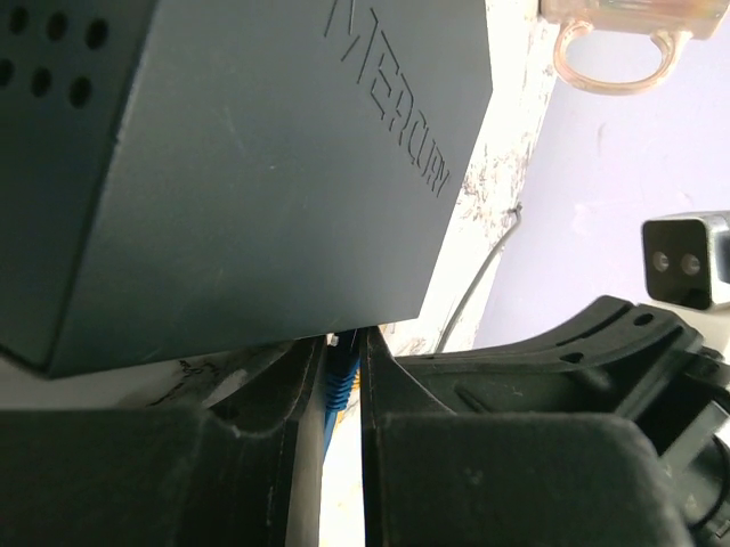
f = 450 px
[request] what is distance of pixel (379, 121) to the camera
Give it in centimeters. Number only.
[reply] 9
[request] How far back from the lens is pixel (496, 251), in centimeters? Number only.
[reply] 49
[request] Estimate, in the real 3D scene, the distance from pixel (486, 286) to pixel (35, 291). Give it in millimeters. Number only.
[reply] 543
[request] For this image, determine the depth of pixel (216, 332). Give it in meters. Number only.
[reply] 0.07
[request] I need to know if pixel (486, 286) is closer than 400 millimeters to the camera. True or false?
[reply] false
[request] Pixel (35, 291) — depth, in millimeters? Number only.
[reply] 45
